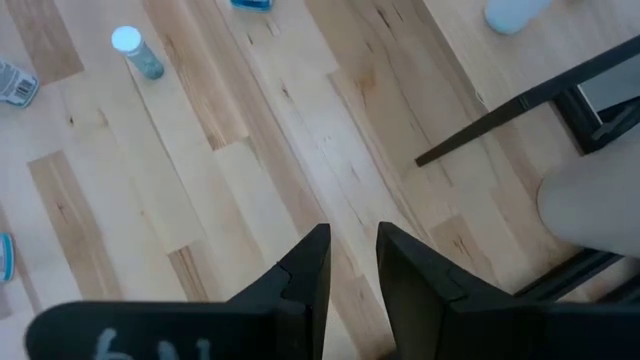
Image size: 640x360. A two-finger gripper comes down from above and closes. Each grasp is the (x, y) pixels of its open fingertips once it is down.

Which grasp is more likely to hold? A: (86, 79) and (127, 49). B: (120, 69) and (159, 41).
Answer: B

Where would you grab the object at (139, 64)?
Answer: [[122, 69], [159, 42]]

